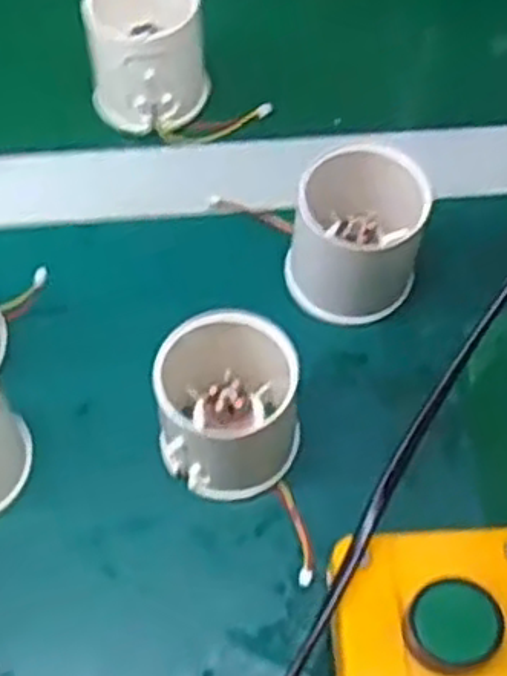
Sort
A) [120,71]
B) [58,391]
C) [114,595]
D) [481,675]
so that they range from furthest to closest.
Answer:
[120,71]
[58,391]
[114,595]
[481,675]

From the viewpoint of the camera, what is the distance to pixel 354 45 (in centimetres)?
82.6

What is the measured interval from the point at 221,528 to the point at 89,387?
8.4 centimetres

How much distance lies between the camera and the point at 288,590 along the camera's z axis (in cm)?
32.9

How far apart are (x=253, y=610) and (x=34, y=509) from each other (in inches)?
3.78

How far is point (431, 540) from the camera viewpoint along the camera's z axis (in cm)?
28.8

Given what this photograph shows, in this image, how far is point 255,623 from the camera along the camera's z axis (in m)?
0.323

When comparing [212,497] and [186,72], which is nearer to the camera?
[212,497]

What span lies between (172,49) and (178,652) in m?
0.273

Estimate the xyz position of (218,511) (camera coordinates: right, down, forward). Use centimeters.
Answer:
(-1.4, 6.9, 34.7)

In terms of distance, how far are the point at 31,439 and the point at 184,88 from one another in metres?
0.192

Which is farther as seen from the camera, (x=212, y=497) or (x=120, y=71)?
(x=120, y=71)

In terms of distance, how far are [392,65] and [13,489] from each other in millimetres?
610

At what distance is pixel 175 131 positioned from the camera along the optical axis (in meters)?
0.456

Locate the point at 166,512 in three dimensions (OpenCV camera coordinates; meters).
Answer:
(-0.035, 0.070, 0.347)

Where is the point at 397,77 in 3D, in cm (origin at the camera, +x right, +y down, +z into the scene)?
(12.5, -22.3, 83.5)

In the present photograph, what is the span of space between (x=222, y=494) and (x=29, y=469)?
7.9cm

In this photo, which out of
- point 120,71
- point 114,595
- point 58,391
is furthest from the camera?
point 120,71

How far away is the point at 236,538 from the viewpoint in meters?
0.342

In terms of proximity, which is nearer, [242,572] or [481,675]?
[481,675]

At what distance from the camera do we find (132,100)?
44.4 cm

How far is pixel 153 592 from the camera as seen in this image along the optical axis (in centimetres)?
33.0

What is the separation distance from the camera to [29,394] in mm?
370
